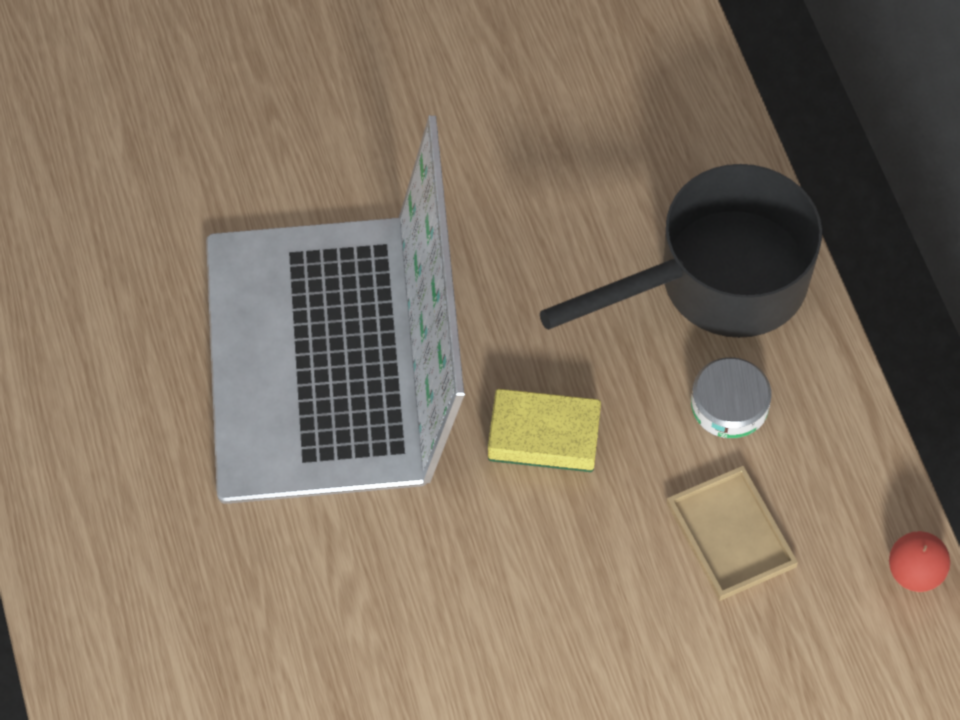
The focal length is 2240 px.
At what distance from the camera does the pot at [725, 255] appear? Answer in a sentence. It's 8.3 ft away.
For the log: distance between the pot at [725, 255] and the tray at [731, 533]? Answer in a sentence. The distance is about 1.1 ft.
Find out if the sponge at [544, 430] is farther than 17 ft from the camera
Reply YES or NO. NO
